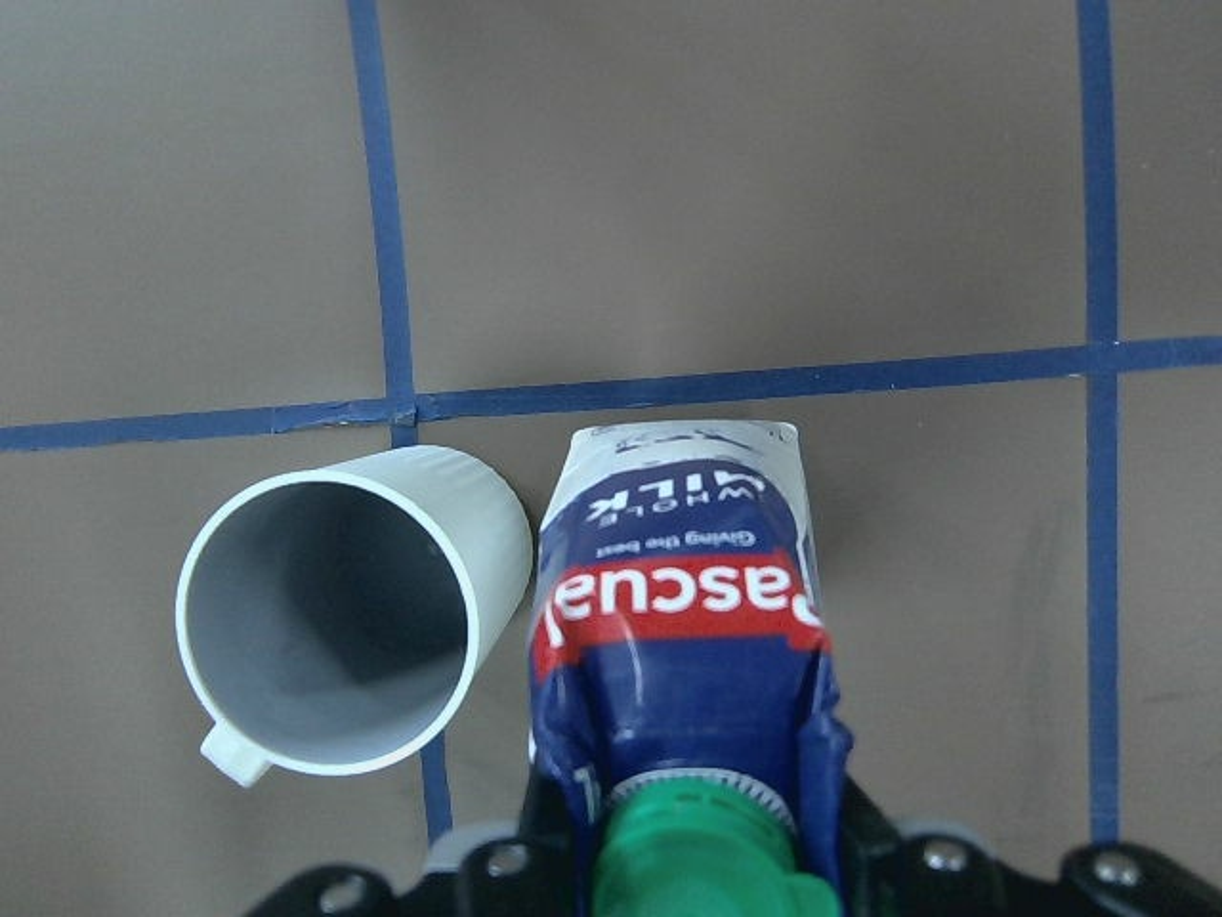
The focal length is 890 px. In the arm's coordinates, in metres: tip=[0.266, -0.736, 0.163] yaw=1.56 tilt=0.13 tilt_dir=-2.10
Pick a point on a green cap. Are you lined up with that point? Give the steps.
Green cap: pixel (694, 858)
Spot straight below the gripper: (680, 778)
Offset right in the image ~ 0.004 m
Offset up in the image ~ 0.006 m (as if seen from straight overhead; perspective puts the point's pixel below the landing spot)
Image right, in the arm's axes = (cos(yaw), sin(yaw)) = (cos(1.56), sin(1.56)) = (0.011, 1.000)
Image up, in the arm's axes = (-sin(yaw), cos(yaw)) = (-1.000, 0.011)
Move = offset right * image right + offset up * image up = 0.004 * (0.011, 1.000) + 0.006 * (-1.000, 0.011) = (-0.006, 0.004) m
Target = tip + move = (0.266, -0.736) + (-0.006, 0.004) = (0.260, -0.732) m
Length of the move = sqrt((-0.006)**2 + 0.004**2) = 0.007 m
Lined up (within 0.02 m)? 0.007 < 0.02, so yes
